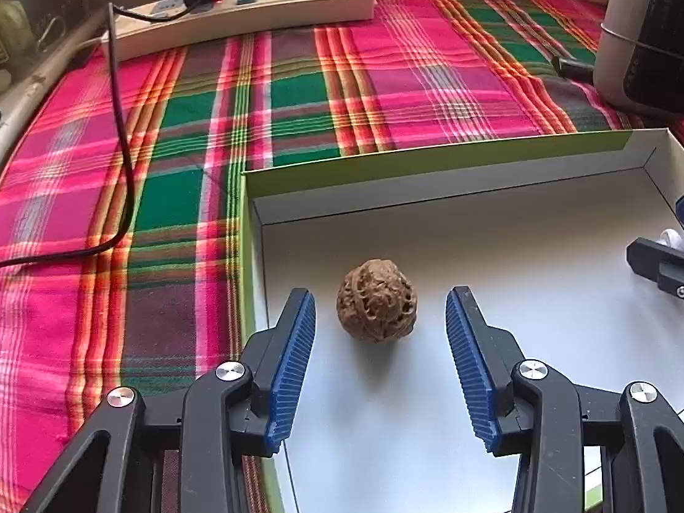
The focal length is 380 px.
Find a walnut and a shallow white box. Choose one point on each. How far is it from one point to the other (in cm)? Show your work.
Walnut: pixel (376, 301), depth ≈ 12.1 cm
Shallow white box: pixel (503, 183), depth ≈ 18.3 cm
Gap in the image plane ≈ 7.5 cm
Depth gap = 18.3 - 12.1 = 6.2 cm
Distance = √(gap in the image plane² + depth gap²) = √(7.5² + 6.2²) = 9.7 cm
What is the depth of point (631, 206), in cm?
18.6
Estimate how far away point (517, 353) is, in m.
0.08
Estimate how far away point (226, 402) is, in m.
0.07
